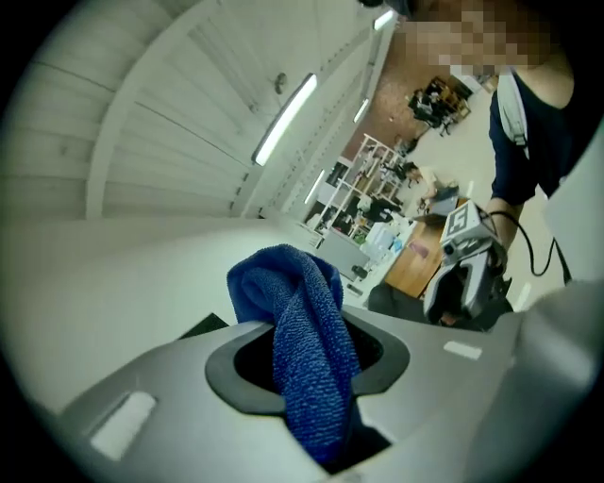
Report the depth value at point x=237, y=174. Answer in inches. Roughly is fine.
65
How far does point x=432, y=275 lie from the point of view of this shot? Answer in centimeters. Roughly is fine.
84
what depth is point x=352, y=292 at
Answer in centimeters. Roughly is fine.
168
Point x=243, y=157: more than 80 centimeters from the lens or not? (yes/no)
Yes.
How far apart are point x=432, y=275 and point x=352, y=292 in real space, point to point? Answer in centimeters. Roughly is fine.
100
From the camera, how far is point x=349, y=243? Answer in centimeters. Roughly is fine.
208
